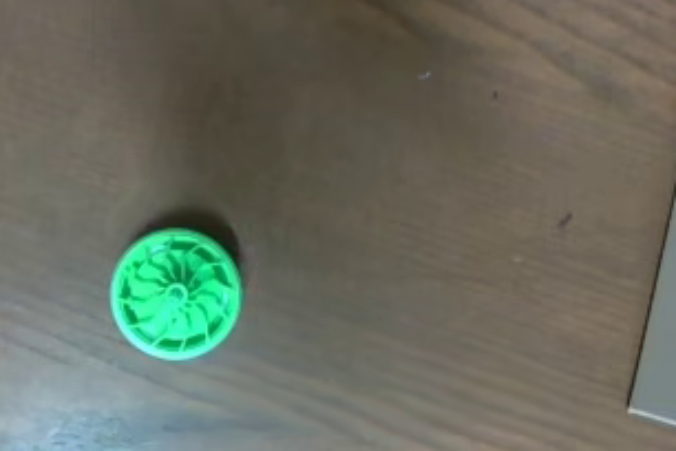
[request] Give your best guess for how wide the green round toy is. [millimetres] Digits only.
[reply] 51
